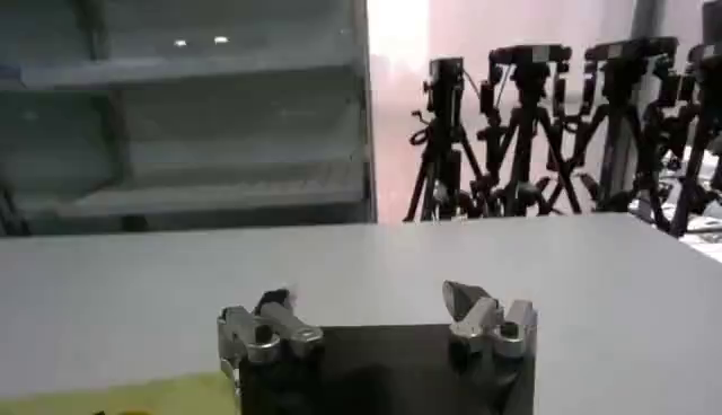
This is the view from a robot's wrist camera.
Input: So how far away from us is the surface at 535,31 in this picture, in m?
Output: Roughly 1.460m.
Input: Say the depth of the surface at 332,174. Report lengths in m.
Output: Roughly 1.205m.
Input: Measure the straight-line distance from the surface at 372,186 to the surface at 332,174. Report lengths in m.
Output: Roughly 0.290m.
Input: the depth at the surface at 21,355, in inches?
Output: Roughly 13.8in.
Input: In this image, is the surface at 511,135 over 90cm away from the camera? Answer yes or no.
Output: Yes.
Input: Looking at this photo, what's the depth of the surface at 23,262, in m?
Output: Roughly 0.559m.
